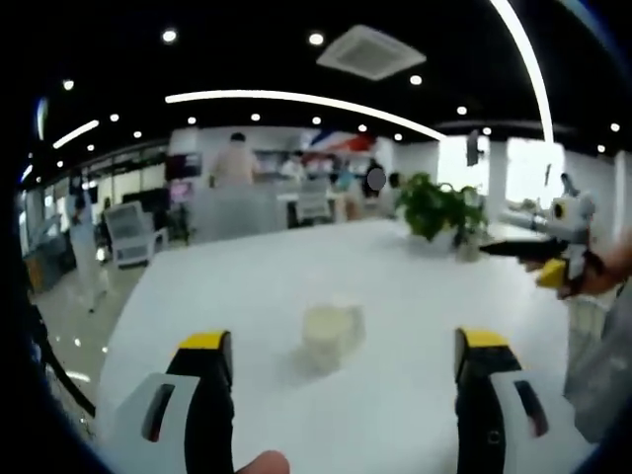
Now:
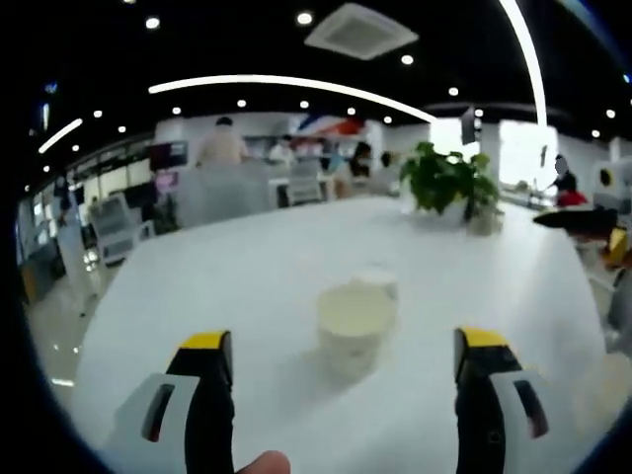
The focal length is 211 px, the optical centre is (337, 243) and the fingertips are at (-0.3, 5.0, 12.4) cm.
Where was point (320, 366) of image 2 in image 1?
[311, 370]
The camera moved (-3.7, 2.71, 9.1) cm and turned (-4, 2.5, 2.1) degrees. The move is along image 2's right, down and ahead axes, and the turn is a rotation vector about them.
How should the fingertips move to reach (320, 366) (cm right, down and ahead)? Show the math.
In image 1: (311, 370)
Lens distortion: too large to triangulate
Depth ≈ 20.2 cm
Right of the camera ≈ -1.9 cm
Down from the camera ≈ 13.6 cm
From the fingertips = (right, down, depth) − fingertips = (-1.9, 13.6, 20.2) − (-0.3, 5.0, 12.4) = (-1.6, 8.6, 7.8) cm
Between the fingers? no
